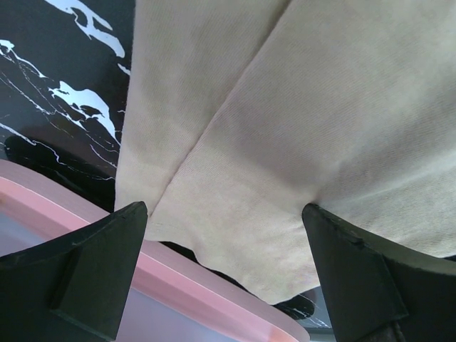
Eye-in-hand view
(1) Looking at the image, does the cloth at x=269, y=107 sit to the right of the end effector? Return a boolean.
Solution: True
